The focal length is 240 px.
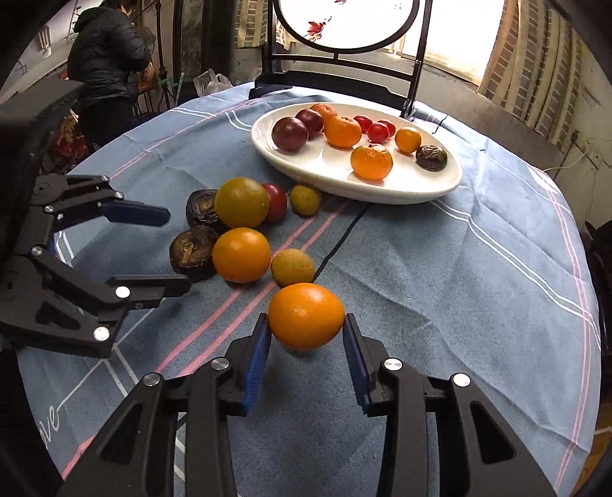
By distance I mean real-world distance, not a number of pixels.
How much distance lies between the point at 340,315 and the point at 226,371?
0.059m

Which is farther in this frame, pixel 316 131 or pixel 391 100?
pixel 391 100

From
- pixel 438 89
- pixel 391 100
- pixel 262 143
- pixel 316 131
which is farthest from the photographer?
pixel 438 89

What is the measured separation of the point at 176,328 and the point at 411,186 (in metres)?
0.249

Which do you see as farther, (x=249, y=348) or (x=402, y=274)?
(x=402, y=274)

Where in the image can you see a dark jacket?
[107,57]

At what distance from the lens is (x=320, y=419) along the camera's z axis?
10.6 cm

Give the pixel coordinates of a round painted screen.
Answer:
[344,23]

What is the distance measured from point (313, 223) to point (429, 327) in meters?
0.122

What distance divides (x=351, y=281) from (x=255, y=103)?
1.435ft

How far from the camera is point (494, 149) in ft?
1.274

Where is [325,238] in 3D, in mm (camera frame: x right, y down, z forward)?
(14, -17, 186)

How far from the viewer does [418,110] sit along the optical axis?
440mm

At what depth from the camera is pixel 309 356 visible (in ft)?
0.421

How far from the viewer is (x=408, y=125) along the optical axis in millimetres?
298

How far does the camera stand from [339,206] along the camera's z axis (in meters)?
0.207

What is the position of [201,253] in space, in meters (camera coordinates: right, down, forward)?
(-0.072, -0.005, 0.149)

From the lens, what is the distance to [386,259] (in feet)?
0.548

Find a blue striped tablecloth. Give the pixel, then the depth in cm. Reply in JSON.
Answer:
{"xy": [439, 267], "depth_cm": 17.1}

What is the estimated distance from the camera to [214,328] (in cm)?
13.5
